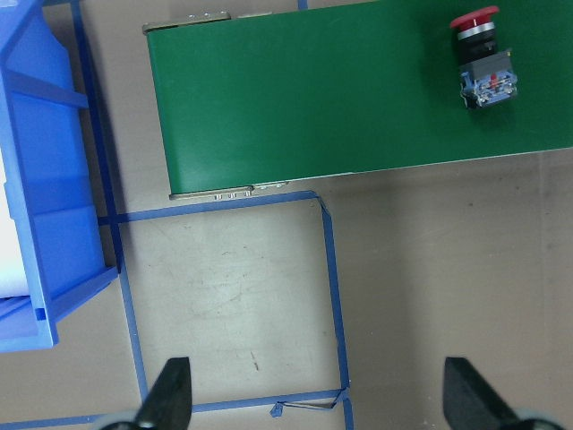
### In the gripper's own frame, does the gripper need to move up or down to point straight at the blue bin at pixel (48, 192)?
up

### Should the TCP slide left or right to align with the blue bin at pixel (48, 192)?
left

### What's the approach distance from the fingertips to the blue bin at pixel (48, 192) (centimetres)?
approximately 22 centimetres

